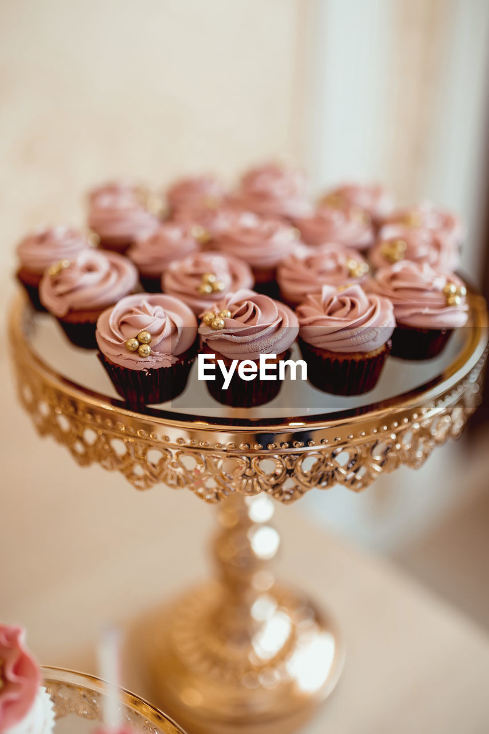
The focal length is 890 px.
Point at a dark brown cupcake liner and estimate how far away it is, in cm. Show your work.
Location: (149, 380)
Edge pixels: (112, 383), (188, 377)
Size in pixels = sqrt((188 - 112)^2 + (383 - 377)^2) = 76 px
Physical size ≈ 4.4 cm
Depth = focal length * physical size / size in pixels = 890 * 4.4 / 76 = 51.5 cm
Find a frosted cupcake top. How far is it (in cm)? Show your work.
Location: (151, 321)
Edge pixels: (97, 338), (196, 324)
Size in pixels = sqrt((196 - 97)^2 + (338 - 324)^2) = 100 px
Physical size ≈ 5.7 cm
Depth = focal length * physical size / size in pixels = 890 * 5.7 / 100 = 50.7 cm
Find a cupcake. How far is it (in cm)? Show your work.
Location: (246, 343)
Edge pixels: (235, 406), (255, 292)
Size in pixels = sqrt((255 - 235)^2 + (406 - 292)^2) = 116 px
Physical size ≈ 6.5 cm
Depth = focal length * physical size / size in pixels = 890 * 6.5 / 116 = 49.9 cm
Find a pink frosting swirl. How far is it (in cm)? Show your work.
Location: (421, 295)
Edge pixels: (376, 273), (467, 317)
Size in pixels = sqrt((467 - 376)^2 + (317 - 273)^2) = 101 px
Physical size ≈ 6.1 cm
Depth = focal length * physical size / size in pixels = 890 * 6.1 / 101 = 53.8 cm
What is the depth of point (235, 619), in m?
0.707
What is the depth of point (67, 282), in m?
0.553
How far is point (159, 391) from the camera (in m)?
0.517
